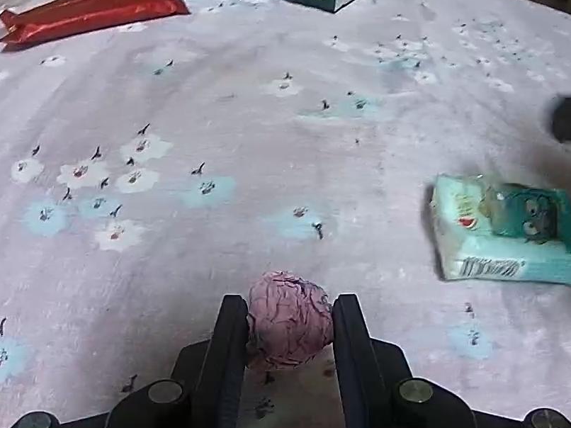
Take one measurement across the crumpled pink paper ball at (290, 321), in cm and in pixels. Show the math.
Real size: about 2.7 cm
Endpoints: (289, 274), (292, 369)
Apparent size = sqrt((292 - 289)^2 + (369 - 274)^2) = 95 px
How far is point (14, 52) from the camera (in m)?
0.298
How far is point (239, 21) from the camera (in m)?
0.355
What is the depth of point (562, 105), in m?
0.143
